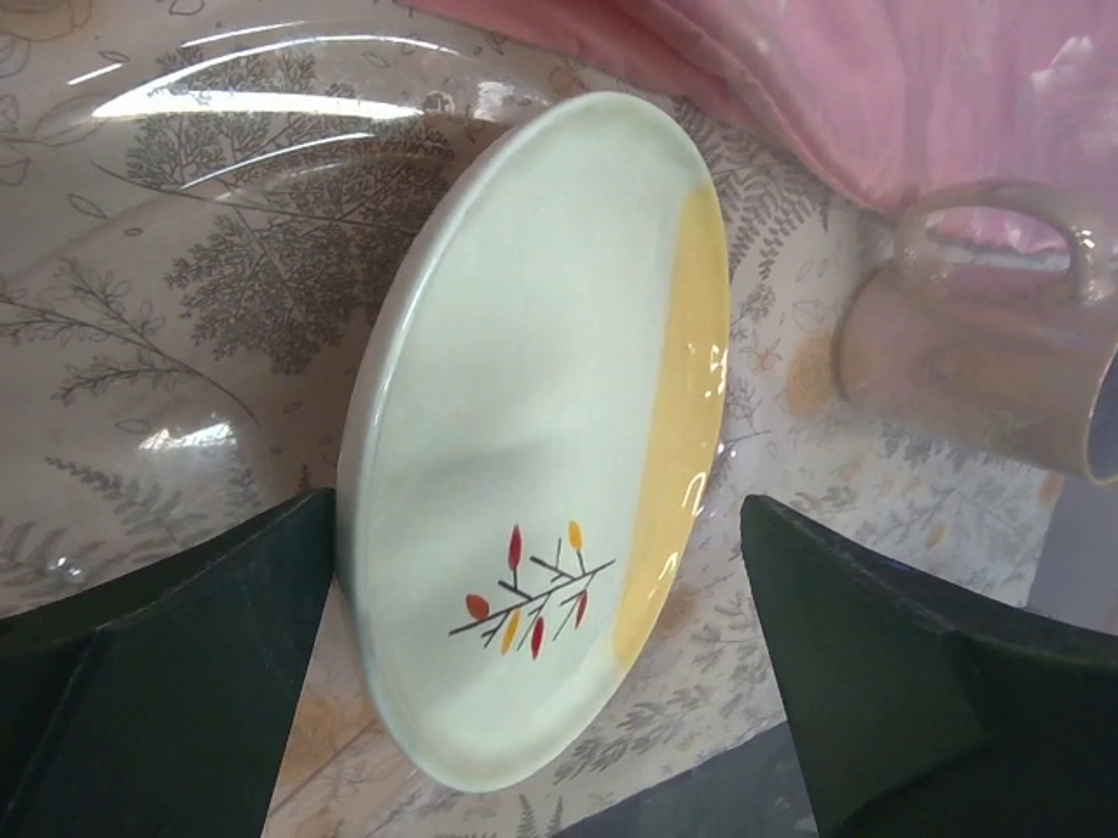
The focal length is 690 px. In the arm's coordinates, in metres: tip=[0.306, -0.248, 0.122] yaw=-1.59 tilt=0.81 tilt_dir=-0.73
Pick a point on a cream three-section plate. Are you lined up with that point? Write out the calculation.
Cream three-section plate: at (530, 444)
Where the gripper would land, going straight down: (467, 463)
Gap right in the image ≈ 0.027 m
Gap up in the image ≈ -0.003 m
Image right, in the arm's axes = (cos(yaw), sin(yaw)) = (cos(-1.59), sin(-1.59)) = (-0.019, -1.000)
Image up, in the arm's axes = (-sin(yaw), cos(yaw)) = (1.000, -0.019)
Move = gap right × image right + gap up × image up = 0.027 × (-0.019, -1.000) + (-0.003) × (1.000, -0.019) = (-0.004, -0.027) m
New position = tip + move = (0.306, -0.248) + (-0.004, -0.027) = (0.302, -0.275) m
Distance to move = √((-0.004)² + (-0.027)²) = 0.027 m
Lined up (within 0.02 m)? 0.027 ≥ 0.02, so no
